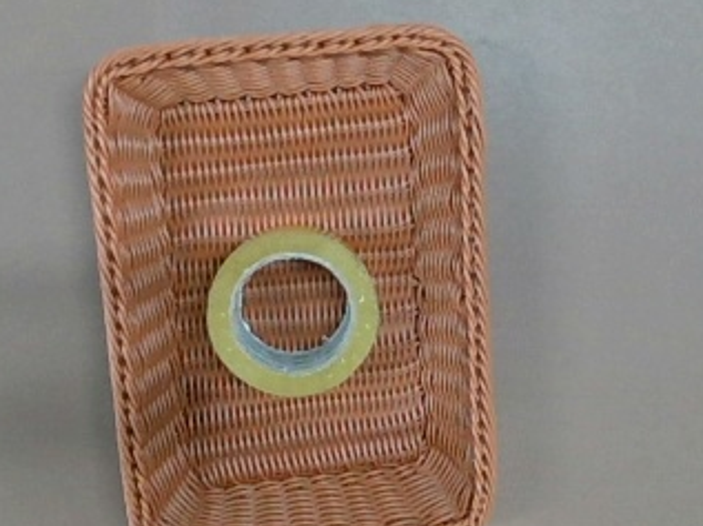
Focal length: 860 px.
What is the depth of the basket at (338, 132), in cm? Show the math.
Actual size: about 24.3 cm
Opposite edges: (105, 311), (486, 282)
Size in the image = sqrt((486 - 105)^2 + (311 - 282)^2) = 382 px
Distance from the camera = focal length * actual size / size in the image = 860 * 24.3 / 382 = 54.7 cm
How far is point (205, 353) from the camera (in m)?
0.61
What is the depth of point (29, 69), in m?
0.58
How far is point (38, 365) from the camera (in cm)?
61.1
